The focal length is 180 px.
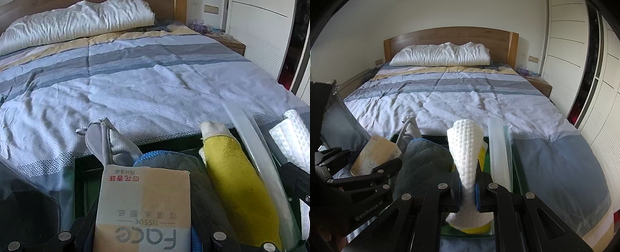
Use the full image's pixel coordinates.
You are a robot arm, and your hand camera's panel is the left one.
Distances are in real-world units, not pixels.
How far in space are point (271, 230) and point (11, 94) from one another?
2.359 ft

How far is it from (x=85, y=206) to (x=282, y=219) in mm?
260

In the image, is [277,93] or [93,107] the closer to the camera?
[93,107]

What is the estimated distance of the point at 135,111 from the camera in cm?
34.1

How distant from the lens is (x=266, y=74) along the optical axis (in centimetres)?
55.4

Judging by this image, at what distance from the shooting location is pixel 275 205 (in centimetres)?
17.7

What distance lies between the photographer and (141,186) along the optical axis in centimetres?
9.0

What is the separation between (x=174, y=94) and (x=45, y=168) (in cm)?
29.4

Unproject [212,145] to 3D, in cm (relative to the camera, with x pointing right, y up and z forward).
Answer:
(7.3, -2.3, 21.7)

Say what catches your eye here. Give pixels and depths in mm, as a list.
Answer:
- grey glove [108,147]: 198 mm
- dark green tray [82,182]: 219 mm
- yellow towel [235,182]: 180 mm

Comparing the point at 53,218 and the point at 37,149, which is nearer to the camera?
the point at 53,218

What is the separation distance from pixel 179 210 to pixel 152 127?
0.228 meters

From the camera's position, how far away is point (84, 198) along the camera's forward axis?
20.5 centimetres

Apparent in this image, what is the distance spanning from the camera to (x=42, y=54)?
77.8cm

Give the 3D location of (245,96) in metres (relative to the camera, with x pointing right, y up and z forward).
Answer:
(0.232, 0.086, 0.420)

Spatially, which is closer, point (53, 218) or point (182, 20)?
point (53, 218)

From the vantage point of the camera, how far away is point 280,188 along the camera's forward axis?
0.194 meters

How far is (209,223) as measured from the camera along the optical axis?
0.262ft
